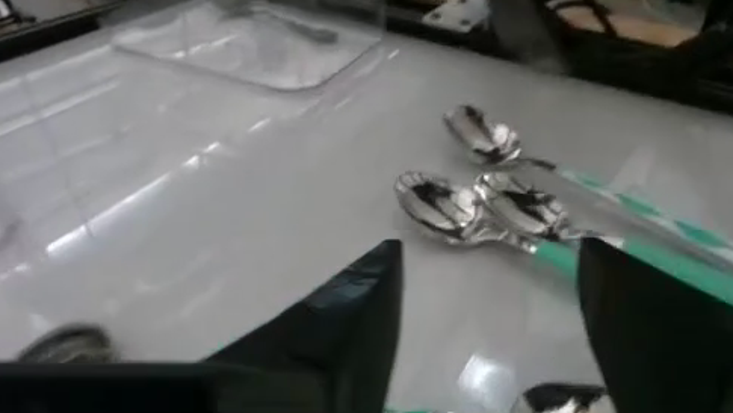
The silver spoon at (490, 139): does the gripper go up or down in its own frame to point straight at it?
Down
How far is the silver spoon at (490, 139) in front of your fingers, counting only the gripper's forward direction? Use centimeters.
21.1 centimeters
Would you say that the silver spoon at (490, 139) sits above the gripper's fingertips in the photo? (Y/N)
Y
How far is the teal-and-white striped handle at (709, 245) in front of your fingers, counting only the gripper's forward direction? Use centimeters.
12.3 centimeters
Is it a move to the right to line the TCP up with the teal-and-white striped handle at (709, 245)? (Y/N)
Y
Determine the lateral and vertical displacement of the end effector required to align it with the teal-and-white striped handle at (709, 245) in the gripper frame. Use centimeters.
Right 12.5 centimeters; down 6.0 centimeters
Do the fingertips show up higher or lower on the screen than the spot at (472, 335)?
Higher
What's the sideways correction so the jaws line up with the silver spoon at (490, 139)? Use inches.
Right 0.9 inches
